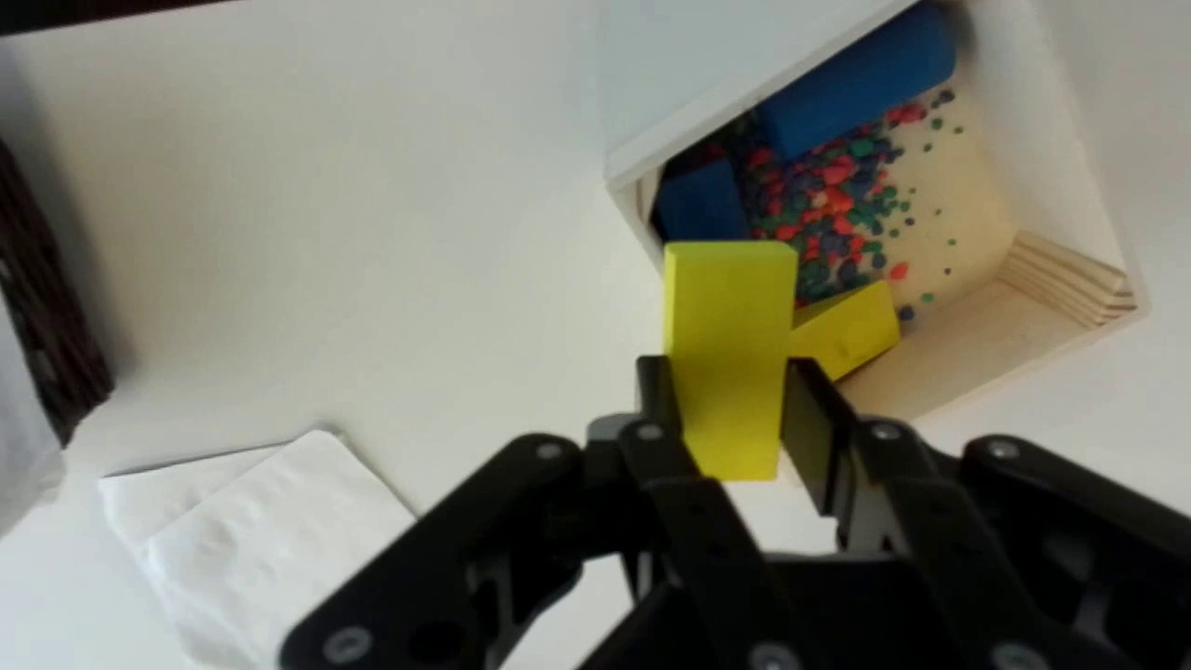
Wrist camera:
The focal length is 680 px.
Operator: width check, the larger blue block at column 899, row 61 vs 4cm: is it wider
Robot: no
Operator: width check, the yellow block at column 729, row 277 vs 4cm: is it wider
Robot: no
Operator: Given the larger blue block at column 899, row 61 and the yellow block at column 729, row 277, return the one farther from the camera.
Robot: the larger blue block
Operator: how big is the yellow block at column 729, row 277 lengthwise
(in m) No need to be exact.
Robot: about 0.06m
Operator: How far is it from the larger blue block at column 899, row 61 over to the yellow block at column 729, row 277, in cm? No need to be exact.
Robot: about 13cm
